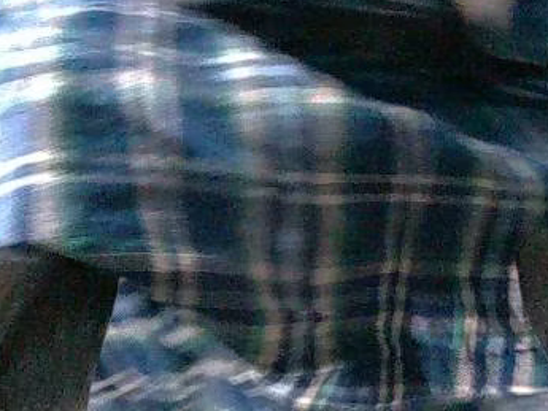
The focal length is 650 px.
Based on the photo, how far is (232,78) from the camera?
0.289ft

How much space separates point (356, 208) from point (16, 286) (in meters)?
0.046

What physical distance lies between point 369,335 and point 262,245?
0.023m

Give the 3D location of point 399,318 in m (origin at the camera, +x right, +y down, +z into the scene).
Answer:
(0.019, 0.017, 0.097)

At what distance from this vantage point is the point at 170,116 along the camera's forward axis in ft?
0.278

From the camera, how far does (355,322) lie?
0.318 ft

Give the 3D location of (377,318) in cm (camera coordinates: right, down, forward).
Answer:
(1.6, 1.7, 9.7)

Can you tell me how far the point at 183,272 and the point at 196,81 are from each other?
0.026m

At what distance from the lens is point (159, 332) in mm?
90

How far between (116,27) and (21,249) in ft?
0.112

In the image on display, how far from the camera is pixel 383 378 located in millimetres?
97

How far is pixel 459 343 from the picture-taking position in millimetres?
97

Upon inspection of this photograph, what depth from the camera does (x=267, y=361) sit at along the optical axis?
0.093m

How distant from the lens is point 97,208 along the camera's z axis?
79mm

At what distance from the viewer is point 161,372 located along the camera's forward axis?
93 millimetres

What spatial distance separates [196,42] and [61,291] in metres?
0.038

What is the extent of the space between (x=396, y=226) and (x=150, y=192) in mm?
36

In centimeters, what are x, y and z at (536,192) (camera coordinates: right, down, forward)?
(3.9, -0.2, 9.6)
